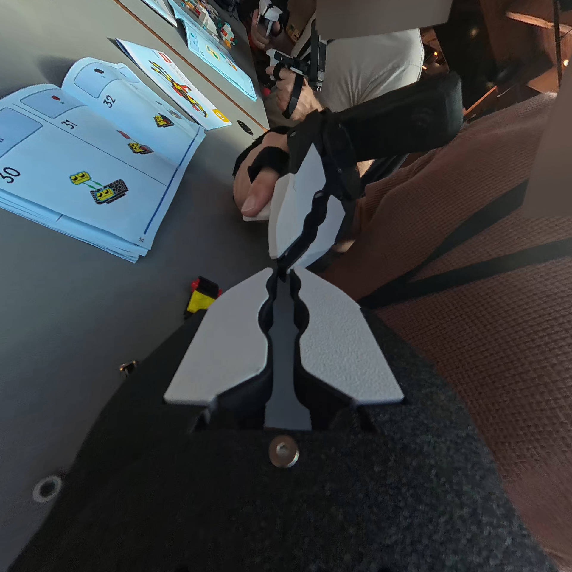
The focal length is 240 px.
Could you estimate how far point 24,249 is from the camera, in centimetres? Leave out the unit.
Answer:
12
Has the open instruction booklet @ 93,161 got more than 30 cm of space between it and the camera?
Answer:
Nope
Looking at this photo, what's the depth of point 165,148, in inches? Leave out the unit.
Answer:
9
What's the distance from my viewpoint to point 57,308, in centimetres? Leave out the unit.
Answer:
12
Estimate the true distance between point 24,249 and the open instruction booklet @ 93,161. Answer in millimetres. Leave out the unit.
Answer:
78
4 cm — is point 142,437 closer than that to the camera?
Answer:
Nope
